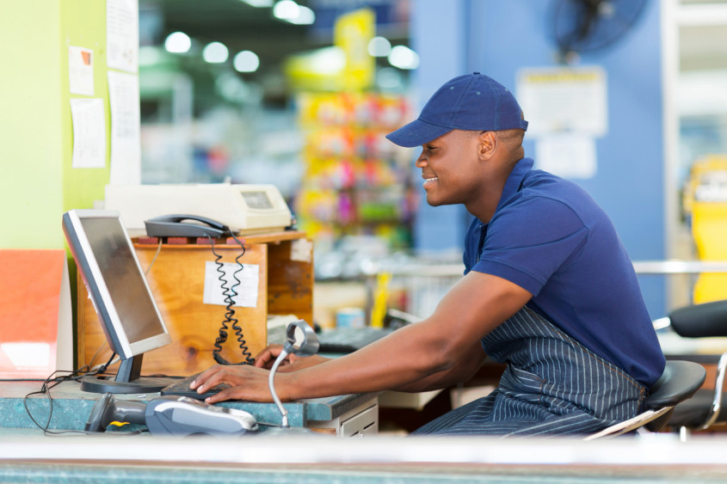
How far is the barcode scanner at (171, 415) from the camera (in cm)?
334.6
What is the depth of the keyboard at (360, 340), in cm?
568.0
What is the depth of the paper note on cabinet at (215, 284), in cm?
455.1
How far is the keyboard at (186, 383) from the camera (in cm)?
384.2
